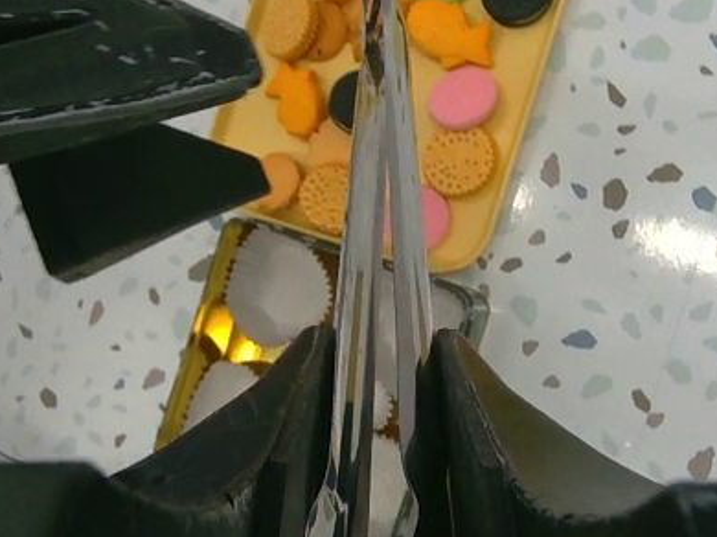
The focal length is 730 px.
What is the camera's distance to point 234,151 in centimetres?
24.2

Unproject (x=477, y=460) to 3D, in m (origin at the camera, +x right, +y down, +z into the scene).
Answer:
(0.014, 0.022, 0.082)

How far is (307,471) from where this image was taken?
0.10 metres

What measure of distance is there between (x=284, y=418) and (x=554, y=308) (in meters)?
0.36

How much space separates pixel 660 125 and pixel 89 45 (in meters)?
0.36

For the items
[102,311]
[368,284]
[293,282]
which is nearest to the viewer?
[368,284]

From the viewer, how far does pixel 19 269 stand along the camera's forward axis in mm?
603

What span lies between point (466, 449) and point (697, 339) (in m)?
0.35

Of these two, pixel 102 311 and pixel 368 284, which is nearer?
pixel 368 284

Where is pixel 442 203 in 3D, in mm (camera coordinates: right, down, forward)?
(53, -41, 454)

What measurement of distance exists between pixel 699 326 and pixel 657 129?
0.12 m

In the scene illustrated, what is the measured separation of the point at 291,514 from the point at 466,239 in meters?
0.38

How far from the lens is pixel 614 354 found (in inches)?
16.32

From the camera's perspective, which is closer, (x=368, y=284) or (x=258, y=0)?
(x=368, y=284)

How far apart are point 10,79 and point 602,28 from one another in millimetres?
380

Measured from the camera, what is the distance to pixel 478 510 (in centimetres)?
7.9

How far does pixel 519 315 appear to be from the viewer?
43.9cm

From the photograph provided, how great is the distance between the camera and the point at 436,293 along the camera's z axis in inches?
16.65

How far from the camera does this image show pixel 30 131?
0.14 meters

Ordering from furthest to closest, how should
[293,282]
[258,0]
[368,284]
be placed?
1. [258,0]
2. [293,282]
3. [368,284]

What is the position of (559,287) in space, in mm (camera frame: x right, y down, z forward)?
(121, 12, 430)

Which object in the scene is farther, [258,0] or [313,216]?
[258,0]

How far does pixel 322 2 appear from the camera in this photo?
19.70 inches
